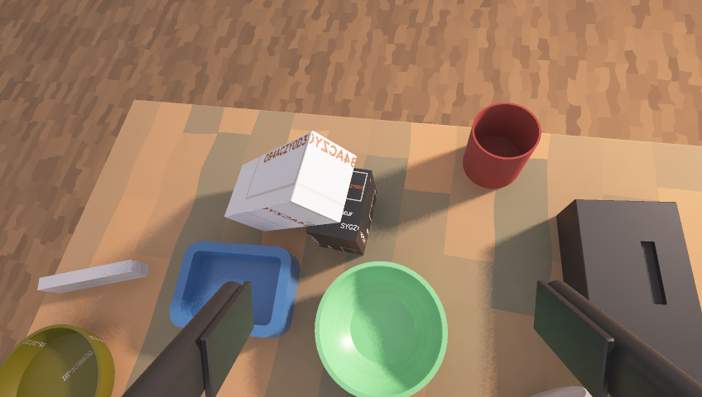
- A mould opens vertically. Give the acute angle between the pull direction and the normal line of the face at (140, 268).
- About 90°.
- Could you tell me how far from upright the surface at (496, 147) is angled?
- About 90°.
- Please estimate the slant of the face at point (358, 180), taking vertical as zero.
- About 90°.
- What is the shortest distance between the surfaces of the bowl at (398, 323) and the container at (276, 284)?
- About 2.4 cm.
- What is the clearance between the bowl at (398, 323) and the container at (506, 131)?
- About 8.4 cm.
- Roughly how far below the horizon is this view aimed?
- About 67°.
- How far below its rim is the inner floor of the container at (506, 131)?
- About 4.0 cm.
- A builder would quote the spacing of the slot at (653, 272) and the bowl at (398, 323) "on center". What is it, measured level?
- About 15.7 cm.
